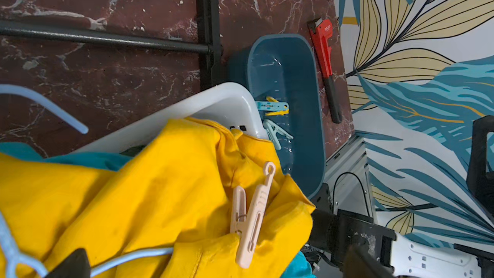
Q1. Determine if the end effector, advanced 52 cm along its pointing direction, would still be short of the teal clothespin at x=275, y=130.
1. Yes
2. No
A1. 2. No

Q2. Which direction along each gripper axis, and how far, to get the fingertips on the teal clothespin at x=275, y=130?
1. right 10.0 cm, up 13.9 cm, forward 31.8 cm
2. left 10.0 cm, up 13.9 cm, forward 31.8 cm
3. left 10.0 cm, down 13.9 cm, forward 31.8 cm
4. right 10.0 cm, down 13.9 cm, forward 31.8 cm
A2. 4. right 10.0 cm, down 13.9 cm, forward 31.8 cm

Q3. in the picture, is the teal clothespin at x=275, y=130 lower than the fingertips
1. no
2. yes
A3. 1. no

